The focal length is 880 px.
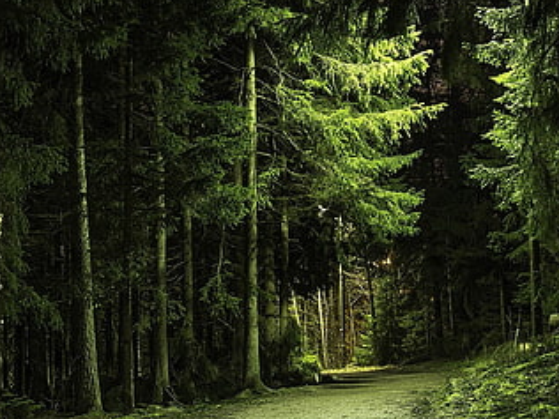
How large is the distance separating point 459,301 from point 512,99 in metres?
31.5

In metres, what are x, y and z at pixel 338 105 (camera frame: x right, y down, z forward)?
(1.54, -2.78, 23.78)

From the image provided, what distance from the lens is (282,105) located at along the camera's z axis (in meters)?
22.6

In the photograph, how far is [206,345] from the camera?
1351 inches

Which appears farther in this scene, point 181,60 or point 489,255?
point 489,255

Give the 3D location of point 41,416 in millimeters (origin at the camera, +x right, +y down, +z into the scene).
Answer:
(-4695, 4097, 17060)

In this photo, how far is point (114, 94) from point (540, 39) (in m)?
10.4

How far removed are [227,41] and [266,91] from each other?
1.79 meters

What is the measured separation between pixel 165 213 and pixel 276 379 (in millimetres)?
6936

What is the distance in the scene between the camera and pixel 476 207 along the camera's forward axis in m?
40.4

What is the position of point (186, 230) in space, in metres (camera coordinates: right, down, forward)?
(-2.43, 0.55, 22.90)

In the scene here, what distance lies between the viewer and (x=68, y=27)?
593 inches

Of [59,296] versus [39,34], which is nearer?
[39,34]

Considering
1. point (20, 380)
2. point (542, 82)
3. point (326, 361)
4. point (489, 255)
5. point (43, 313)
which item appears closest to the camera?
point (542, 82)

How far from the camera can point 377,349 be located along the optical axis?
51.3 metres

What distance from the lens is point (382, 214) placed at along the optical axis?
2396cm

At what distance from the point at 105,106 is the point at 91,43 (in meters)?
6.21

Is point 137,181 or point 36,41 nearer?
point 36,41

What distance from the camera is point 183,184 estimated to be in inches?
768

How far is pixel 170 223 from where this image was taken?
826 inches

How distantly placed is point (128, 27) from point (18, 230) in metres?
4.85

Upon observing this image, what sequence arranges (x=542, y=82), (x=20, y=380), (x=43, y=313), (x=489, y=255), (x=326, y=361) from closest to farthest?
(x=542, y=82) → (x=43, y=313) → (x=20, y=380) → (x=489, y=255) → (x=326, y=361)

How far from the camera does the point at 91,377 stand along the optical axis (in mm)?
16542
